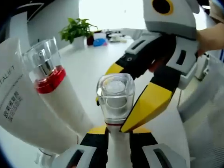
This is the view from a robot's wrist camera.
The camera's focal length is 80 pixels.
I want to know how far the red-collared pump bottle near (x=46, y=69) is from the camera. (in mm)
Approximately 64 mm
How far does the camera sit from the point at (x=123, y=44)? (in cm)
Approximately 73.5 cm
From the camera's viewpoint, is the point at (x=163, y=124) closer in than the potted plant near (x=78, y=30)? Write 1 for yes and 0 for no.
1
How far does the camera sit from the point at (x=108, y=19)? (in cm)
Approximately 157.2 cm
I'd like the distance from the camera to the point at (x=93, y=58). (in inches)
Approximately 18.0 in
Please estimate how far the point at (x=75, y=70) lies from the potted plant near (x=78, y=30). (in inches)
Approximately 20.2 in
